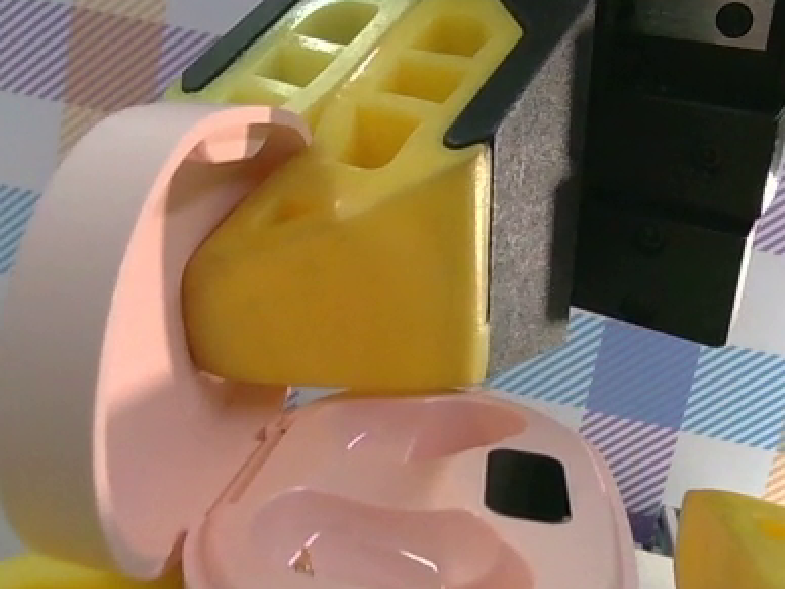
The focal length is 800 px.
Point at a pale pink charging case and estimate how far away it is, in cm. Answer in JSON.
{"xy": [363, 585], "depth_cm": 6.4}
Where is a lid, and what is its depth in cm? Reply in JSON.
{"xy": [120, 444], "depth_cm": 6.5}
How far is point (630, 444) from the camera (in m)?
0.728
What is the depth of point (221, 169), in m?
0.083
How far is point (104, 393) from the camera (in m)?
0.062
